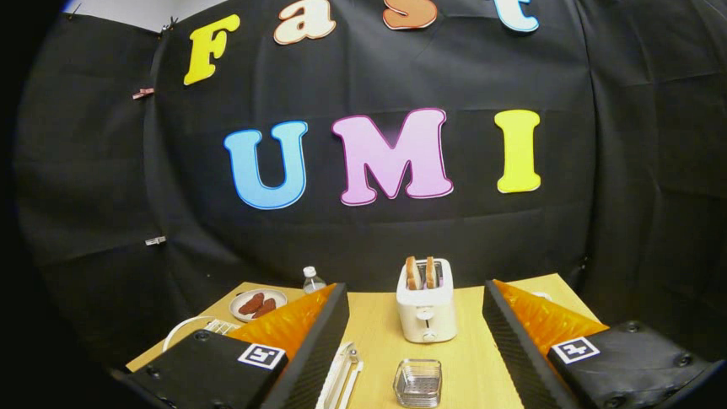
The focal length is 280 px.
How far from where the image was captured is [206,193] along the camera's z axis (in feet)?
3.019

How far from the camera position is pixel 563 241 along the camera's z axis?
0.802 metres

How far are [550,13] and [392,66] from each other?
2.273ft

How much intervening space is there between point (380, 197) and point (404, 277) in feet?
0.998

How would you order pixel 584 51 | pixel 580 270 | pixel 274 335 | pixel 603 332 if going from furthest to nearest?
pixel 580 270 > pixel 584 51 > pixel 274 335 > pixel 603 332

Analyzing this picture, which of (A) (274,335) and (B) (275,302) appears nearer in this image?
(A) (274,335)

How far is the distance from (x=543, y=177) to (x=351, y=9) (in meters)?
0.930

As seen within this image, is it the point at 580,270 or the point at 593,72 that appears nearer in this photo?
the point at 593,72

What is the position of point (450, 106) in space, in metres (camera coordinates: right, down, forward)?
(0.255, -0.336, 0.748)

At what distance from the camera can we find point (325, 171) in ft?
2.737

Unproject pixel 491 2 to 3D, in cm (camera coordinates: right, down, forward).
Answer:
(41.1, -81.5, 63.8)

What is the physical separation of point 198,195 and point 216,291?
1.538 feet

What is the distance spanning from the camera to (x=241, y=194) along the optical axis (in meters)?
0.893

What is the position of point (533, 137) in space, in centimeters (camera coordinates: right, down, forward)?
(53.7, -24.2, 73.5)

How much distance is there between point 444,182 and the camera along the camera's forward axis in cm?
79.8

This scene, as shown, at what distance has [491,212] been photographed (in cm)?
80.4

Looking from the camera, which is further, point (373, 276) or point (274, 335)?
point (373, 276)

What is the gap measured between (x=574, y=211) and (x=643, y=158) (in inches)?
13.67

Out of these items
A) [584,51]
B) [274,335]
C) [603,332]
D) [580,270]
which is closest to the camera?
[603,332]

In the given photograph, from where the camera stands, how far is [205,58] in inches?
32.29

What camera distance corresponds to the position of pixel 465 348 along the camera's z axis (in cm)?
51.2

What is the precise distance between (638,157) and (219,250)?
5.191 ft

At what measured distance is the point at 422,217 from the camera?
83.0 centimetres
